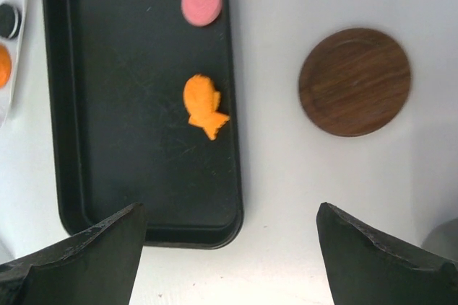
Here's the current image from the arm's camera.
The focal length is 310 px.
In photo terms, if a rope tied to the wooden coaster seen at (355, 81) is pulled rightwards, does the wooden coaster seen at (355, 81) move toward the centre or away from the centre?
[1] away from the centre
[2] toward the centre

1

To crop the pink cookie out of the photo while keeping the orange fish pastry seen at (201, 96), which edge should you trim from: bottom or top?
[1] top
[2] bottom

1

